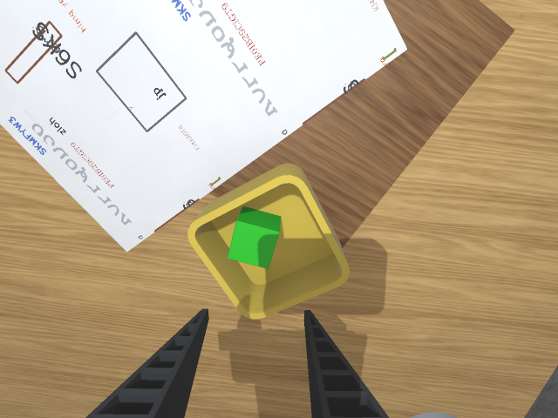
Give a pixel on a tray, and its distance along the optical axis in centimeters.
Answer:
(294,252), 25.8 centimeters

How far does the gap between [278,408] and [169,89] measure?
0.371 meters

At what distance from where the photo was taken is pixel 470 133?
0.718 feet

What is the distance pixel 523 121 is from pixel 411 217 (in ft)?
0.358

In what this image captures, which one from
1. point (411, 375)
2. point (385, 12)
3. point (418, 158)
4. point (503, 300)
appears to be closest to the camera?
point (385, 12)

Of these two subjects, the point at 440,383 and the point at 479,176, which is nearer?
the point at 479,176

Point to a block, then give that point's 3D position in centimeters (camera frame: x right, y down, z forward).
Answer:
(255, 237), at (-1.9, 2.2, 21.5)

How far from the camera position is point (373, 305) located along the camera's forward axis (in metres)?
0.279

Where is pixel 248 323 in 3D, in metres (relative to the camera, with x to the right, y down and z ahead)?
(-0.032, 0.122, 0.293)

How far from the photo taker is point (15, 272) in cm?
28.2

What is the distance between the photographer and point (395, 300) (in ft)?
0.907

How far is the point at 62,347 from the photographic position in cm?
31.5

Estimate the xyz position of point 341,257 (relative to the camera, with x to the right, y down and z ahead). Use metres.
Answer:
(0.048, 0.037, 0.212)

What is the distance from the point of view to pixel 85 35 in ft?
0.671

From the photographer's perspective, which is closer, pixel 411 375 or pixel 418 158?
pixel 418 158

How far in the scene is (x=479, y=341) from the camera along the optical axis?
29.0 cm

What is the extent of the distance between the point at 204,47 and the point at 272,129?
3.04 inches

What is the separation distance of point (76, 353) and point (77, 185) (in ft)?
0.682

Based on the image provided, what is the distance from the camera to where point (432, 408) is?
32.8 cm
